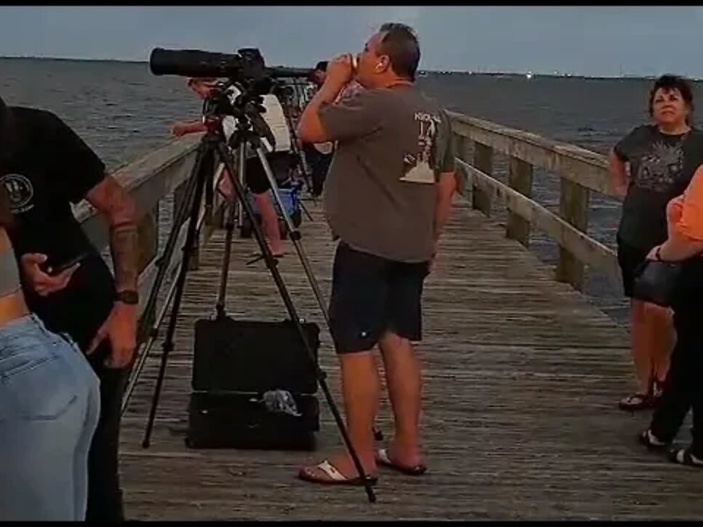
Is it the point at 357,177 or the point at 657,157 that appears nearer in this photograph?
the point at 357,177

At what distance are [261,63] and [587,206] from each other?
4080 mm

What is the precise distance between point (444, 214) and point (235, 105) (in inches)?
29.1

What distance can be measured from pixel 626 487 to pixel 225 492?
1250 millimetres

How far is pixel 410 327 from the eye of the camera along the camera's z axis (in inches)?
168

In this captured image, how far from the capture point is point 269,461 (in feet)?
14.2

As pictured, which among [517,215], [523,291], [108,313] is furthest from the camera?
[517,215]

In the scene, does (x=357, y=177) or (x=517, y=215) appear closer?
(x=357, y=177)

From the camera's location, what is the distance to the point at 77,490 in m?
2.64

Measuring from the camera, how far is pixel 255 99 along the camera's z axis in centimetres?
414

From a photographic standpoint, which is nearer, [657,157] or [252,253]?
[657,157]

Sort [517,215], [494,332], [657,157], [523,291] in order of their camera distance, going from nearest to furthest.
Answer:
1. [657,157]
2. [494,332]
3. [523,291]
4. [517,215]

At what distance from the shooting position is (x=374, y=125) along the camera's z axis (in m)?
3.93

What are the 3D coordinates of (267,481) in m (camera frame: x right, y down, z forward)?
(-0.26, 0.67, 4.12)

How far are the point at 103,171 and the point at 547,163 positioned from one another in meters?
5.25

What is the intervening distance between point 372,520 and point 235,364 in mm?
949

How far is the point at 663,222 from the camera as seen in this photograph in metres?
5.04

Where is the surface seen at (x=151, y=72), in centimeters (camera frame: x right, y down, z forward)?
(-57, -55, 385)

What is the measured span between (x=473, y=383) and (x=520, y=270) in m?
3.24

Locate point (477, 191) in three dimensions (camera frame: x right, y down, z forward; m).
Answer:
(1.12, -0.64, 11.90)

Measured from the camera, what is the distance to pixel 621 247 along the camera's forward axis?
528cm

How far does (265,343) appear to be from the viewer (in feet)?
14.9

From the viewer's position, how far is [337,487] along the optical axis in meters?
4.06
